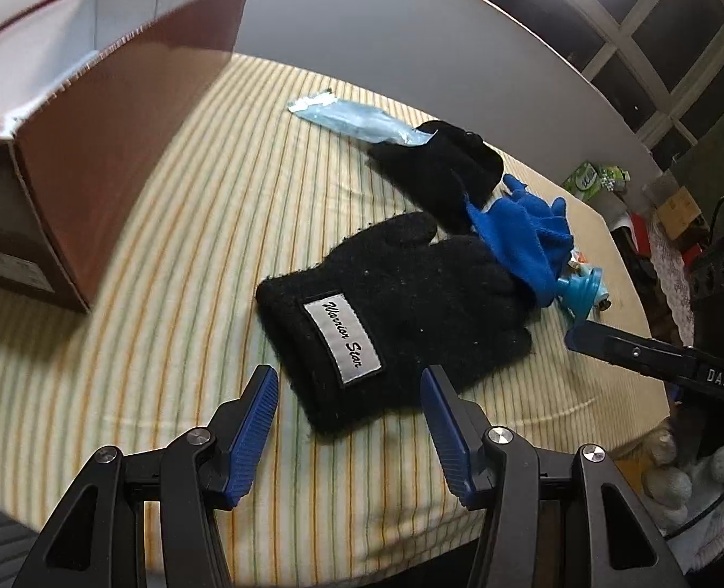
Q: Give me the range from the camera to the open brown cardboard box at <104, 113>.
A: Roughly 0.087 meters from the viewpoint.
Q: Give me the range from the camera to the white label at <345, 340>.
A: Roughly 0.146 meters from the viewpoint.
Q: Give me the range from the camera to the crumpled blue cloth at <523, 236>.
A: Roughly 0.235 meters from the viewpoint.
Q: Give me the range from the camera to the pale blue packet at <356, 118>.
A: Roughly 0.266 meters from the viewpoint.
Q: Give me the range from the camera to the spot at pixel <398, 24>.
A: Roughly 0.497 meters from the viewpoint.
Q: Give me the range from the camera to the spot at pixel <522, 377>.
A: Roughly 0.218 meters from the viewpoint.
